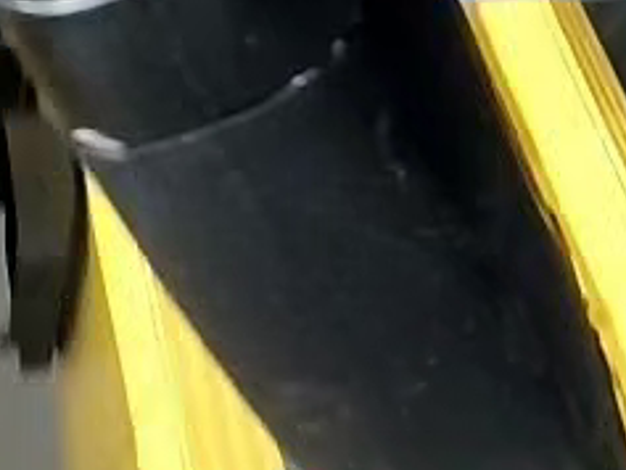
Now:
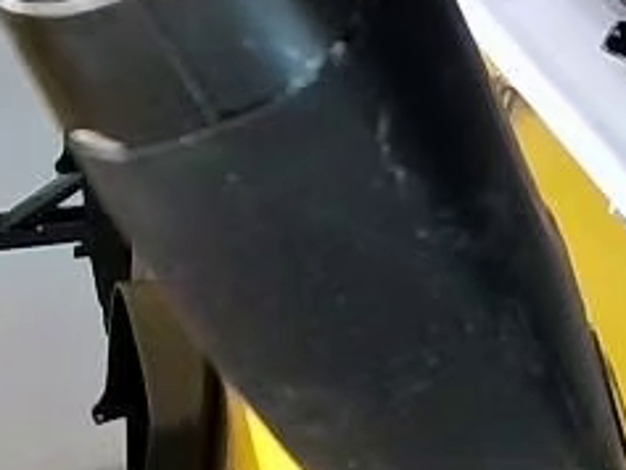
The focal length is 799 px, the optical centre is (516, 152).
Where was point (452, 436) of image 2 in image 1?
on the gripper
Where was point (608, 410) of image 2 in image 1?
on the gripper
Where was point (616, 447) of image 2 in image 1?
on the gripper
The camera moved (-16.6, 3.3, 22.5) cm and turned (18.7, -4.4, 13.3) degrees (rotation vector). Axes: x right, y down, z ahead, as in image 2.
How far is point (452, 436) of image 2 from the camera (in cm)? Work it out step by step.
Match in image 1: it moves with the camera, so can't triangulate
Depth ≈ 8.5 cm
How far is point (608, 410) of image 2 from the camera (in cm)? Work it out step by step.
Match in image 1: it moves with the camera, so can't triangulate
Depth ≈ 9.9 cm
